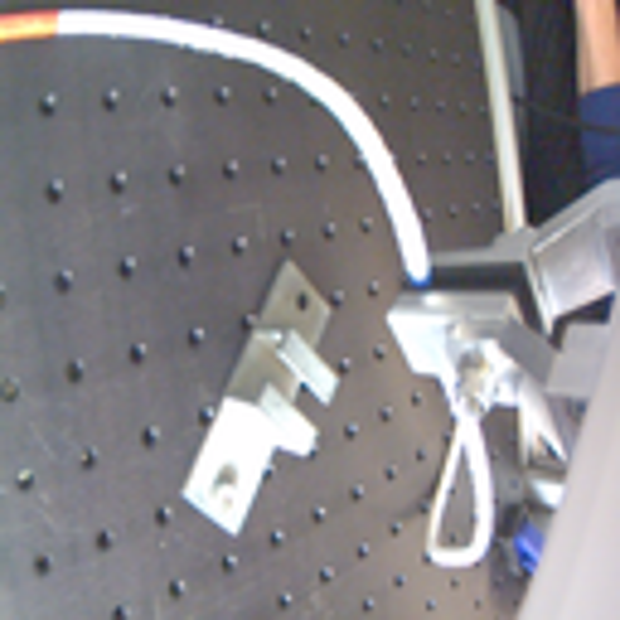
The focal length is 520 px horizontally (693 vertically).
* **the surface at <540, 128> distance from the fixture seen at <268, 404>:** 79 centimeters.
* **the fixture seen at <268, 404> distance from viewpoint:** 19 centimeters.
* **estimated depth of the surface at <147, 191>:** 19 centimeters.
* **the surface at <540, 128> behind the surface at <433, 540> (depth):** 52 centimeters.
